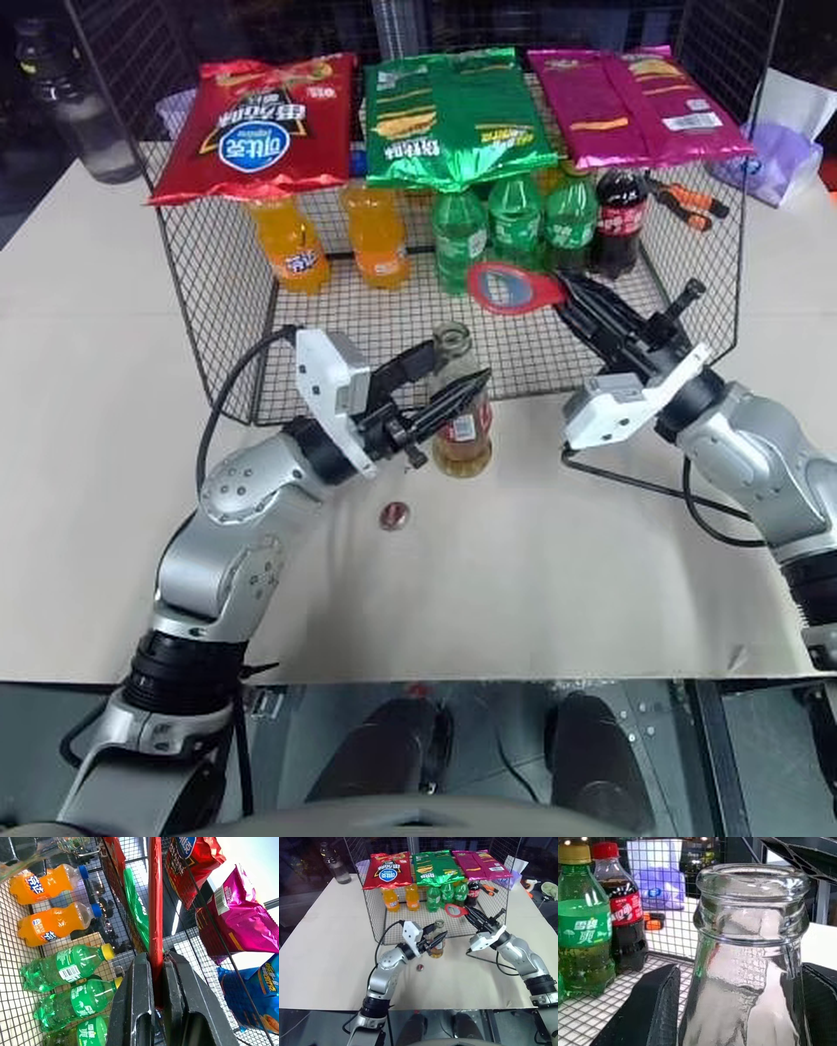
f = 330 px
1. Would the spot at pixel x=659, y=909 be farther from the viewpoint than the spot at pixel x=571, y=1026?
Yes
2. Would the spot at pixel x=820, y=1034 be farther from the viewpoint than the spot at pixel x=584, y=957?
No
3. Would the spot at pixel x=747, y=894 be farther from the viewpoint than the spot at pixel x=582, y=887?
No
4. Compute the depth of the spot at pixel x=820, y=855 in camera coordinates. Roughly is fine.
Close to 13 cm.
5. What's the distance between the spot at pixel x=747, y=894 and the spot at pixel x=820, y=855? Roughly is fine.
The distance is about 7 cm.
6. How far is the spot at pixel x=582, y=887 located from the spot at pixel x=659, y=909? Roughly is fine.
I get 35 cm.
